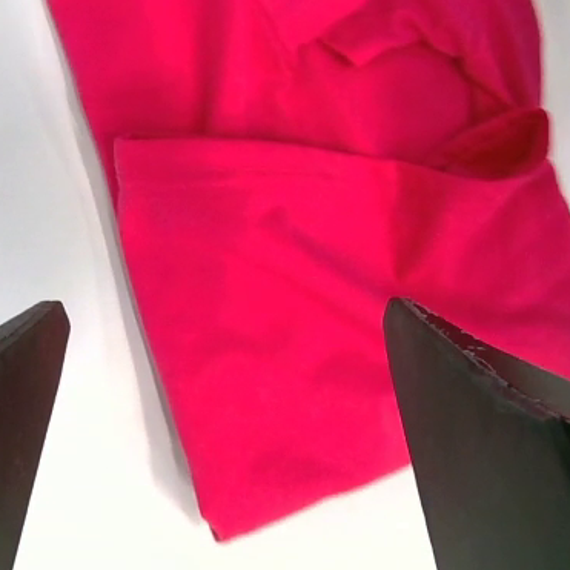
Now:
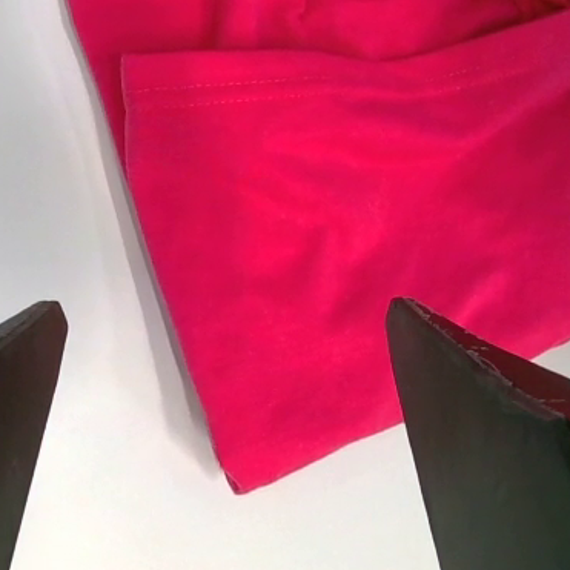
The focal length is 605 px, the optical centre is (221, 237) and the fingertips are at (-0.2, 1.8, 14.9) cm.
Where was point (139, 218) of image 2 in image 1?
[131, 282]
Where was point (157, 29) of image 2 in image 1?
[151, 111]
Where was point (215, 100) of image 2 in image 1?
[204, 183]
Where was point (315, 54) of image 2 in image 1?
[298, 145]
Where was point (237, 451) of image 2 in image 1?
[218, 499]
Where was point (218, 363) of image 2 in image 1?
[202, 415]
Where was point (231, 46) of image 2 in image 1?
[219, 132]
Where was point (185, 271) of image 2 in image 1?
[173, 330]
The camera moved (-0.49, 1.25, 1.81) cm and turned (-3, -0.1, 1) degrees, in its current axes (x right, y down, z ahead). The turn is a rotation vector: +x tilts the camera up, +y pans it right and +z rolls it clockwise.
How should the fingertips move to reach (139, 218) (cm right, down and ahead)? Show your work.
Match in image 1: (131, 282)
Lens distortion: small
Corrected for the turn = (131, 282) rotated by (3, 0.1, -1) degrees = (133, 252)
Parallax in y = 252 − 218 = 34 px
Pixels from centre = 252 − 237 = 15 px
Depth = (focal length × move down − pixels from centre × move ahead) ÷ parallax = (605 × 1.25 − 15 × 1.81) ÷ 34 = (756.25 − 27.15) ÷ 34 = 729.1 ÷ 34 = 21.4 cm
Right of the camera = (x − centre x) × depth ÷ focal length = (139 − 221) × 21.4 ÷ 605 = -2.9 cm
Down from the camera = (y − centre y) × depth ÷ focal length = (218 − 237) × 21.4 ÷ 605 = -0.7 cm
From the fingertips = (right, down, depth) − fingertips = (-2.9, -0.7, 21.4) − (-0.2, 1.8, 14.9) = (-2.7, -2.5, 6.5) cm
If I closed now, would that point be between the fingertips? no
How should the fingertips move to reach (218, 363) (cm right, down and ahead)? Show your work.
Match in image 1: (202, 415)
Lens distortion: small, but the shift is too small to rely on once the turn is undone
Depth by eye ≈ 23.7 cm
Right of the camera = (x − centre x) × depth ÷ focal length = (218 − 221) × 23.7 ÷ 605 = -0.1 cm
Down from the camera = (y − centre y) × depth ÷ focal length = (363 − 237) × 23.7 ÷ 605 = 4.9 cm
From the fingertips = (right, down, depth) − fingertips = (-0.1, 4.9, 23.7) − (-0.2, 1.8, 14.9) = (0.1, 3.1, 8.8) cm
If I closed now, would that point be between the fingertips? no
